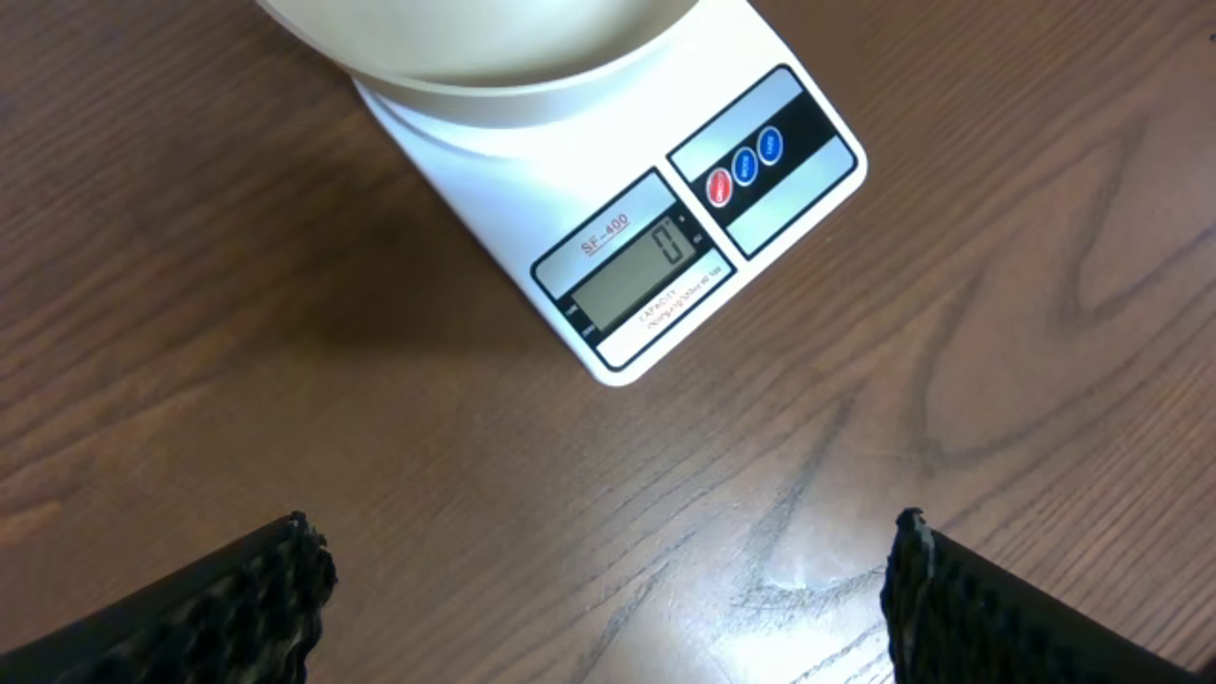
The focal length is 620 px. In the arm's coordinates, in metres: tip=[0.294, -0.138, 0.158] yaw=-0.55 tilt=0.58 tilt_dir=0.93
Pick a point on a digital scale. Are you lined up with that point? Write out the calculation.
Digital scale: at (635, 206)
Spot straight below the gripper: (585, 471)
Gap right in the image ≈ 0.017 m
Gap up in the image ≈ 0.108 m
Image right, in the arm's axes = (cos(yaw), sin(yaw)) = (cos(-0.55), sin(-0.55)) = (0.853, -0.523)
Image up, in the arm's axes = (-sin(yaw), cos(yaw)) = (0.523, 0.853)
Move = gap right · image right + gap up · image up = 0.017 · (0.853, -0.523) + 0.108 · (0.523, 0.853) = (0.071, 0.083) m
New position = tip + move = (0.294, -0.138) + (0.071, 0.083) = (0.365, -0.055) m
Length of the move = √(0.071² + 0.083²) = 0.109 m
Lined up (within 0.02 m)? 0.109 ≥ 0.02, so no
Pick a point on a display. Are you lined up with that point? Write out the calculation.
Display: at (660, 249)
Spot straight below the gripper: (585, 471)
Gap right in the image ≈ 0.028 m
Gap up in the image ≈ 0.091 m
Image right, in the arm's axes = (cos(yaw), sin(yaw)) = (cos(-0.55), sin(-0.55)) = (0.853, -0.523)
Image up, in the arm's axes = (-sin(yaw), cos(yaw)) = (0.523, 0.853)
Move = gap right · image right + gap up · image up = 0.028 · (0.853, -0.523) + 0.091 · (0.523, 0.853) = (0.071, 0.063) m
New position = tip + move = (0.294, -0.138) + (0.071, 0.063) = (0.365, -0.075) m
Length of the move = √(0.071² + 0.063²) = 0.095 m
Lined up (within 0.02 m)? 0.095 ≥ 0.02, so no
